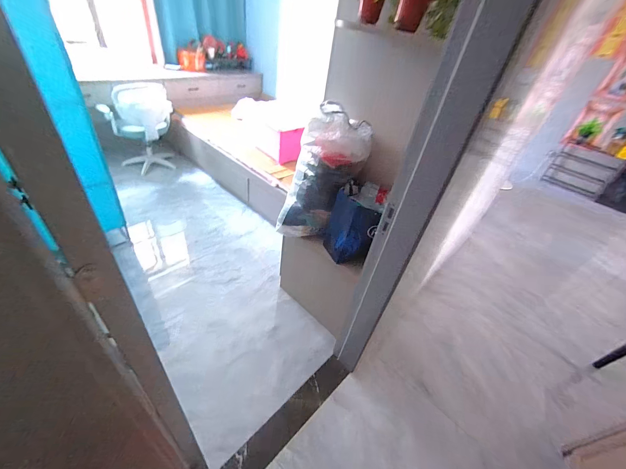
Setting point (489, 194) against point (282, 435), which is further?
point (489, 194)

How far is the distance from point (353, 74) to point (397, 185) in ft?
2.07

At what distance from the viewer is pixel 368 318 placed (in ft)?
4.00

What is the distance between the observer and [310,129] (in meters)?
1.27

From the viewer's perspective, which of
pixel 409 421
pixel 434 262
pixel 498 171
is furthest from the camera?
pixel 498 171

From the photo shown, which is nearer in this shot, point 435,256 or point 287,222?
point 287,222

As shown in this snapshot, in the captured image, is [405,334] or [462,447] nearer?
[462,447]

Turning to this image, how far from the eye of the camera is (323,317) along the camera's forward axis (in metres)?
1.65

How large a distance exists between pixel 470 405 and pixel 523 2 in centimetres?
166.5

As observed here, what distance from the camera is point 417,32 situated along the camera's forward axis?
3.211 feet

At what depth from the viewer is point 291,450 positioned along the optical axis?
3.977 feet

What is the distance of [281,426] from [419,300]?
1.10m

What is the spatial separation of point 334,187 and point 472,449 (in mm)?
1398

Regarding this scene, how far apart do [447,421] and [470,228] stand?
137.9 centimetres

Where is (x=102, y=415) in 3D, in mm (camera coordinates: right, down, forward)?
(-376, 322, 490)

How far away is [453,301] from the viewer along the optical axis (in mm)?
2011

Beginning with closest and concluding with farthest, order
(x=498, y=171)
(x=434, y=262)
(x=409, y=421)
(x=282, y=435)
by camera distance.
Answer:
(x=282, y=435), (x=409, y=421), (x=434, y=262), (x=498, y=171)

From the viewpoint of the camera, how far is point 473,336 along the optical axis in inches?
65.41

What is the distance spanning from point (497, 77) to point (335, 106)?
74.1 centimetres

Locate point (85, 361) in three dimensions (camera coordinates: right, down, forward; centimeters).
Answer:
(-34.7, 19.3, 42.0)

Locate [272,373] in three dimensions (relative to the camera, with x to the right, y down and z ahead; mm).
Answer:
(-211, 735, 1448)

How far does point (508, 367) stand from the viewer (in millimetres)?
1637

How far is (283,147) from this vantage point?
81.90 inches
